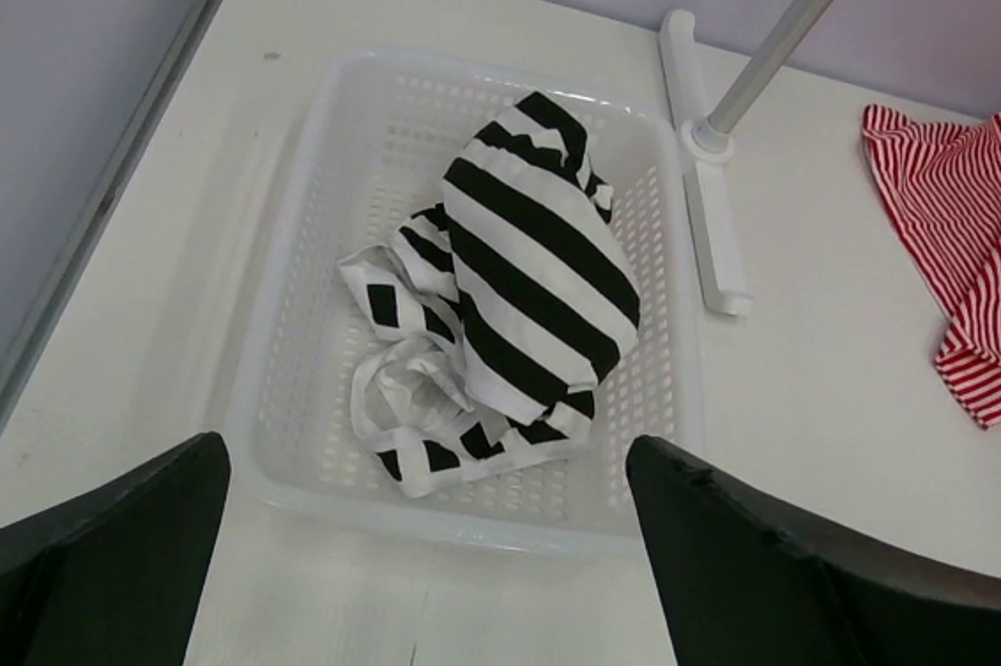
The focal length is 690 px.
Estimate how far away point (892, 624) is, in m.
0.064
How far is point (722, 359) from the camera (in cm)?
55.5
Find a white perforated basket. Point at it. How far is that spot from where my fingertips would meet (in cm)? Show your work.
Where the fingertips would meet: pixel (434, 447), depth ≈ 14.9 cm
White perforated basket: pixel (395, 112), depth ≈ 53.0 cm
Forward = object depth - fingertip depth = 53.0 - 14.9 = 38.1 cm
Right of the fingertips ≈ -3.5 cm
Down from the fingertips ≈ -20.9 cm
Straight-line distance = sqrt(forward^2 + right^2 + down^2) = sqrt(38.1^2 + (-3.5)^2 + (-20.9)^2) = 43.6 cm
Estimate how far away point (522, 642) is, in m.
0.428
